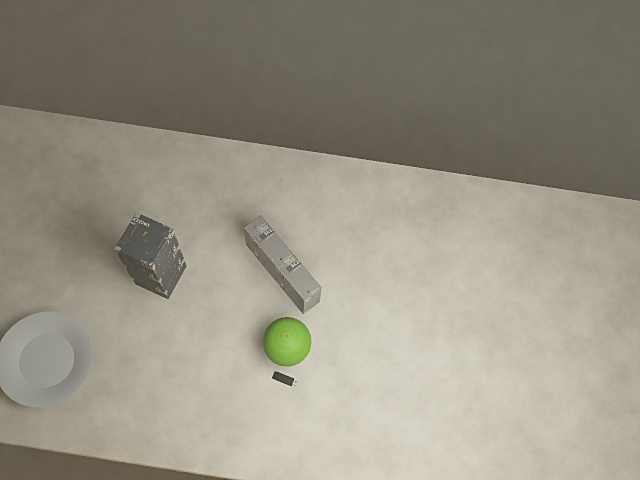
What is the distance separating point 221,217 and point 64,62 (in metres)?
1.081

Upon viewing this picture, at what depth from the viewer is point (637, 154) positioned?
2.221 m

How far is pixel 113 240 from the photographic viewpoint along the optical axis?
4.665 feet

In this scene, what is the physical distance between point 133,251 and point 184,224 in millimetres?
224

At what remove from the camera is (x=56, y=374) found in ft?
4.365

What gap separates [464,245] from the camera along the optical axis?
1444 millimetres

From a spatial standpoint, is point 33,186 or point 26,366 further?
point 33,186

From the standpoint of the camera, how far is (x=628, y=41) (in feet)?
7.720

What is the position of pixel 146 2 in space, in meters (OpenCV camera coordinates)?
(-0.511, -0.700, 2.336)

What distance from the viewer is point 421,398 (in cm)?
134.4

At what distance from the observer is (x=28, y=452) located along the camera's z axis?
1878 millimetres

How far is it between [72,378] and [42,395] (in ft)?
0.177

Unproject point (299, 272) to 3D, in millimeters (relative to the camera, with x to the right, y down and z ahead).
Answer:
(-34, 54, 1322)

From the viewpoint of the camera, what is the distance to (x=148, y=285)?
135.4cm

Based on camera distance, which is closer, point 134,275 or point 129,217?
point 134,275

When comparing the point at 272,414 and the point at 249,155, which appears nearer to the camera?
the point at 272,414

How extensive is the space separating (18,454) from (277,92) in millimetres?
1160
